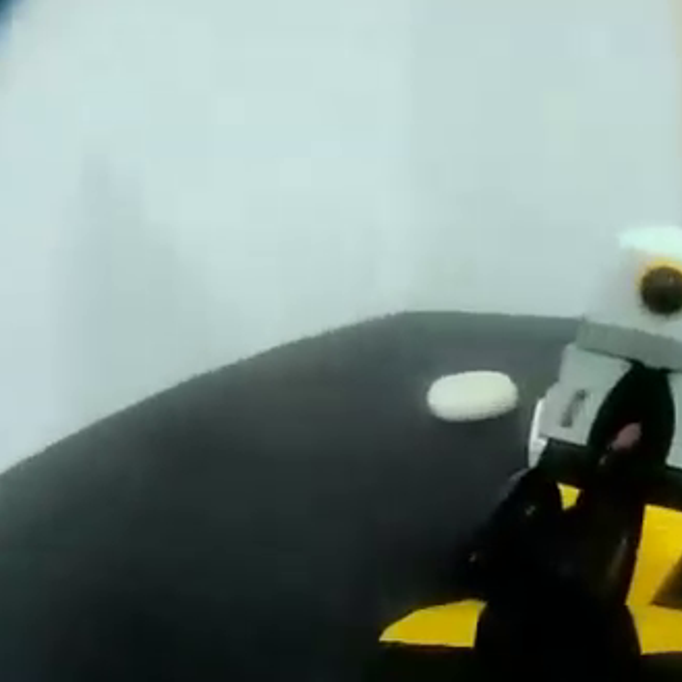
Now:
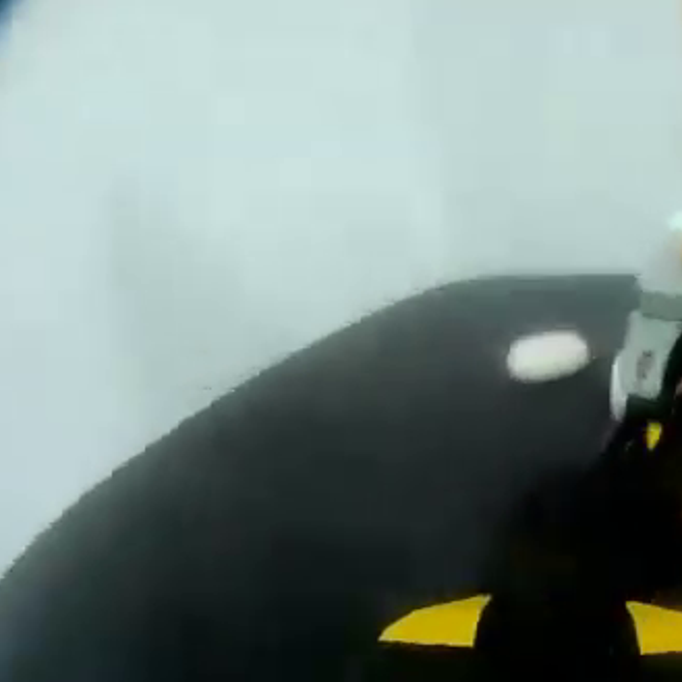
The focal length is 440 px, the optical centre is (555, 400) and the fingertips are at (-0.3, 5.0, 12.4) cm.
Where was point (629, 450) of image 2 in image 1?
[532, 514]
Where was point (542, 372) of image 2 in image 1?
[463, 411]
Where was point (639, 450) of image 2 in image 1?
[549, 512]
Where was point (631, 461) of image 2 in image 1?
[536, 522]
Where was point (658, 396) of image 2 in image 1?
[585, 445]
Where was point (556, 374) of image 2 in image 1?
[477, 415]
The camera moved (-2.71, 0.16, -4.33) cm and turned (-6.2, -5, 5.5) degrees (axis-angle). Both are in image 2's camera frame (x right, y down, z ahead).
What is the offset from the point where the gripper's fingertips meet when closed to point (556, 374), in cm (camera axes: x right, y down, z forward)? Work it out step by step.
Same point in image 1: (477, 415)
Lens distortion: small
Corrected for the turn = (477, 415) rotated by (6.2, 5, -5.5) degrees = (515, 373)
Parallax in x = 515 − 556 = -41 px
Pixels from centre = 515 − 555 = -40 px
Depth = (focal length × move right − pixels from centre × move ahead) / parallax = (440 × (-2.71) − (-40) × (-4.33)) / (-41) = (-1192.4 − 173.2) / (-41) = -1365.6 / (-41) = 33.3 cm
Right of the camera = (x − centre x) × depth / focal length = (556 − 555) × 33.3 / 440 = 0.1 cm
Down from the camera = (y − centre y) × depth / focal length = (374 − 400) × 33.3 / 440 = -2.0 cm
From the fingertips = (right, down, depth) − fingertips = (0.1, -2.0, 33.3) − (-0.3, 5.0, 12.4) = (0.4, -7.0, 20.9) cm
Between the fingers? no
